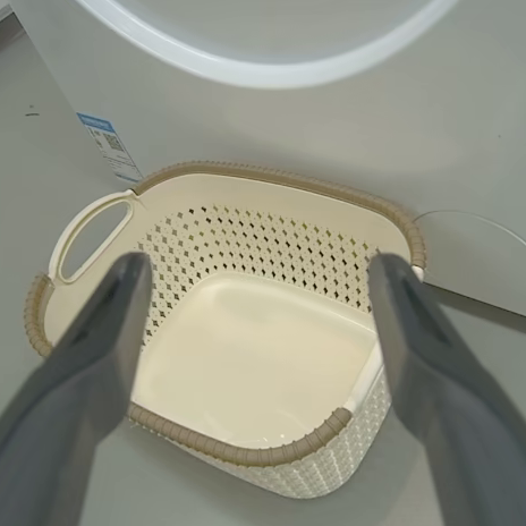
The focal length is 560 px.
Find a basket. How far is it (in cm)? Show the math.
Location: (262, 391)
Edge pixels: (165, 438), (296, 175)
Span in pixels = √((296 - 165)² + (438 - 175)²) = 294 px
True span ≈ 24.2 cm
Distance = focal length · true span / span in pixels = 560 · 24.2 / 294 = 46.1 cm
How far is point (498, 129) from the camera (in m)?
0.348
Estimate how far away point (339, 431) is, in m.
0.334
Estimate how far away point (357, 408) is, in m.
0.336
